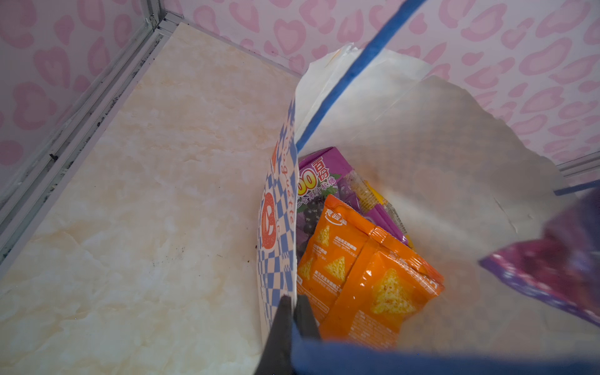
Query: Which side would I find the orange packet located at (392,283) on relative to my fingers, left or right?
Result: Right, that's it.
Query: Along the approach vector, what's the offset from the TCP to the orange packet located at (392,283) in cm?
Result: Approximately 9.3 cm.
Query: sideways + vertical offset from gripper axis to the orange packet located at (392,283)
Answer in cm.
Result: It's 10.7 cm to the right and 9.7 cm down.
